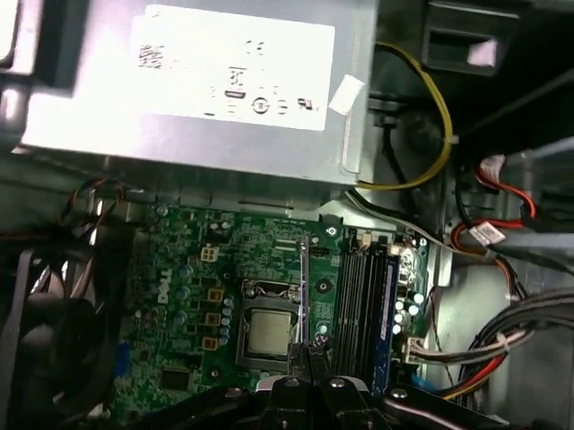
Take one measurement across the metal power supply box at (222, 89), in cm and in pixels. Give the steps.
Actual size ≈ 11.3 cm
Opposite edges: (74, 77), (366, 101)
Size in pixels = √((366 − 74)² + (101 − 77)²) = 293 px
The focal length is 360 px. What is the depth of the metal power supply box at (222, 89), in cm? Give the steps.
Depth = focal length × actual size ÷ size in pixels = 360 × 11.3 ÷ 293 = 13.9 cm
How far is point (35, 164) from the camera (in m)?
0.169
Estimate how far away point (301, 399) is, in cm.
9.3
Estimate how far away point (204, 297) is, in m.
0.274
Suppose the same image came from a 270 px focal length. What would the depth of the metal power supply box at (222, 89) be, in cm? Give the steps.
Depth = focal length × actual size ÷ size in pixels = 270 × 11.3 ÷ 293 = 10.4 cm
